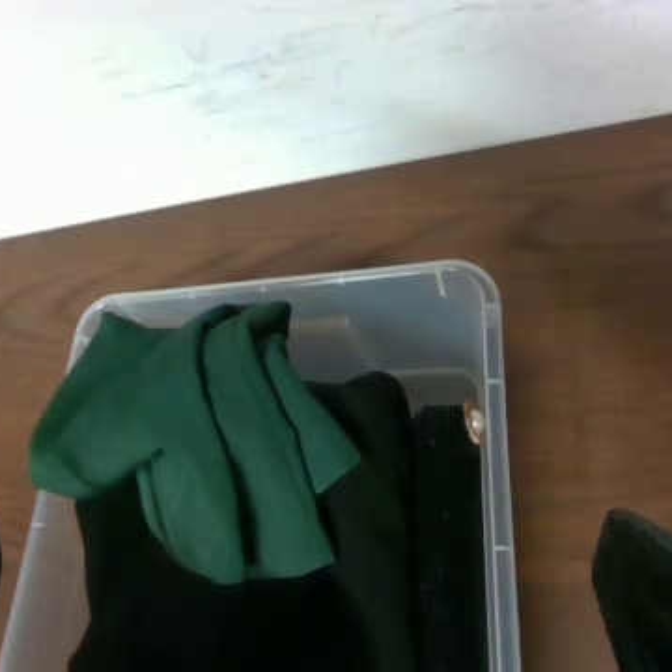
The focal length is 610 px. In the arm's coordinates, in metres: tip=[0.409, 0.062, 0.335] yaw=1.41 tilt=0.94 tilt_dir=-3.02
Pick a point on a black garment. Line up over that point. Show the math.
Black garment: at (447, 486)
Where the gripper would land: (469, 608)
Gap right in the image ≈ -0.004 m
Gap up in the image ≈ 0.058 m
Image right, in the arm's axes = (cos(yaw), sin(yaw)) = (cos(1.41), sin(1.41)) = (0.160, 0.987)
Image up, in the arm's axes = (-sin(yaw), cos(yaw)) = (-0.987, 0.160)
Move = gap right * image right + gap up * image up = -0.004 * (0.160, 0.987) + 0.058 * (-0.987, 0.160) = (-0.058, 0.005) m
New position = tip + move = (0.409, 0.062) + (-0.058, 0.005) = (0.351, 0.067) m
Length of the move = sqrt((-0.058)^2 + 0.005^2) = 0.058 m
Lined up before moving (within 0.02 m)? 0.058 >= 0.02, so no
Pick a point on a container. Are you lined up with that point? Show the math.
Container: at (402, 320)
Where the gripper would land: (469, 608)
Gap right in the image ≈ -0.028 m
Gap up in the image ≈ 0.177 m
Image right, in the arm's axes = (cos(yaw), sin(yaw)) = (cos(1.41), sin(1.41)) = (0.160, 0.987)
Image up, in the arm's axes = (-sin(yaw), cos(yaw)) = (-0.987, 0.160)
Move = gap right * image right + gap up * image up = -0.028 * (0.160, 0.987) + 0.177 * (-0.987, 0.160) = (-0.179, 0.001) m
New position = tip + move = (0.409, 0.062) + (-0.179, 0.001) = (0.230, 0.063) m
Length of the move = sqrt((-0.179)^2 + 0.001^2) = 0.179 m
Lined up (within 0.02 m)? 0.179 >= 0.02, so no
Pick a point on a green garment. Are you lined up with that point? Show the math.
Green garment: at (182, 407)
Where the gripper would land: (469, 608)
Gap right in the image ≈ -0.131 m
Gap up in the image ≈ 0.096 m
Image right, in the arm's axes = (cos(yaw), sin(yaw)) = (cos(1.41), sin(1.41)) = (0.160, 0.987)
Image up, in the arm's axes = (-sin(yaw), cos(yaw)) = (-0.987, 0.160)
Move = gap right * image right + gap up * image up = -0.131 * (0.160, 0.987) + 0.096 * (-0.987, 0.160) = (-0.116, -0.114) m
New position = tip + move = (0.409, 0.062) + (-0.116, -0.114) = (0.293, -0.052) m
Length of the move = sqrt((-0.116)^2 + (-0.114)^2) = 0.163 m
Lined up (within 0.02 m)? 0.163 >= 0.02, so no
